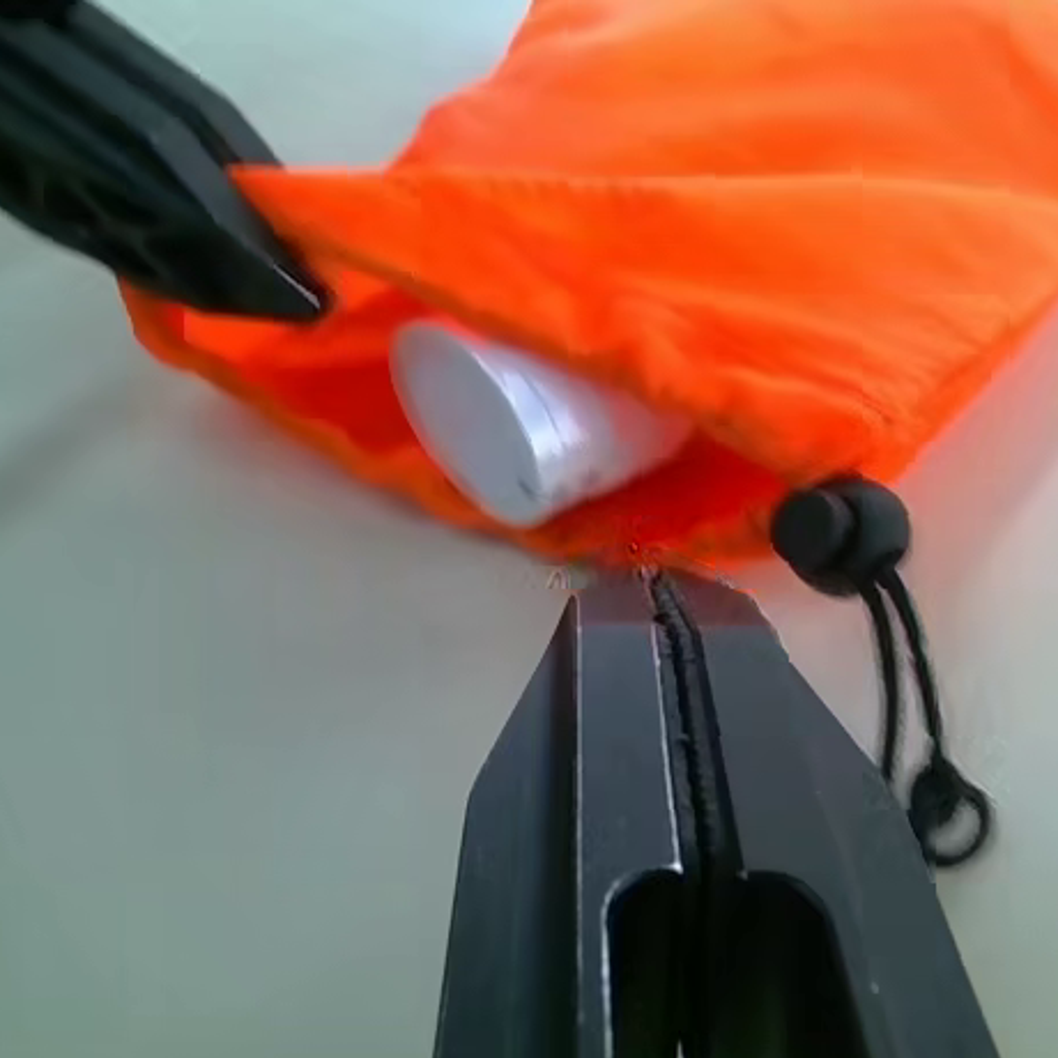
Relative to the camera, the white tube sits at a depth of 0.131m.
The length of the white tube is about 0.040m.
